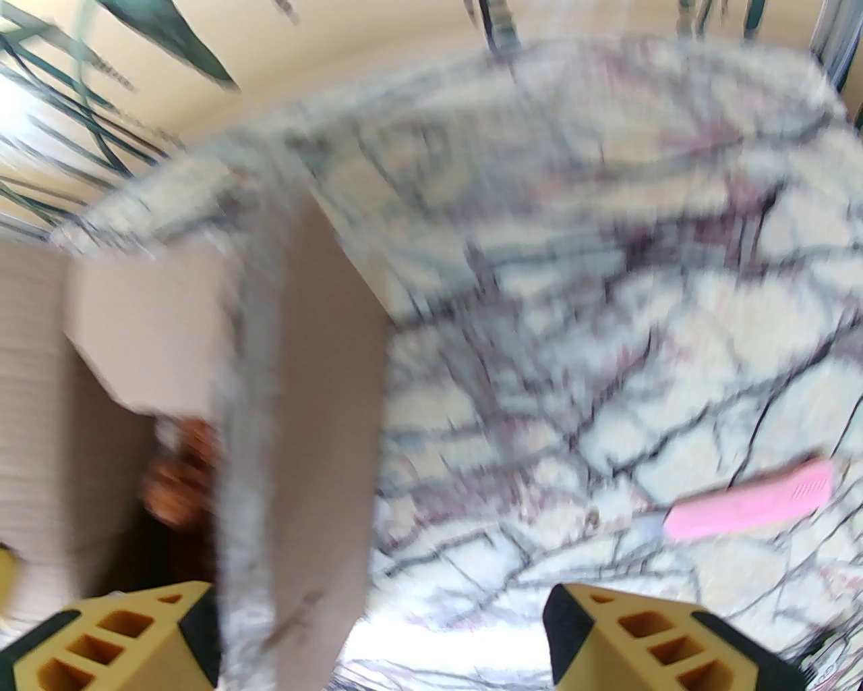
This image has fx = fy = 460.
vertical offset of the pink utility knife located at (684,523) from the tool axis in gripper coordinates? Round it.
down: 12 cm
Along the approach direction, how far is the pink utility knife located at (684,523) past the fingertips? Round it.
9 cm
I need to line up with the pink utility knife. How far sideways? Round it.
right: 19 cm
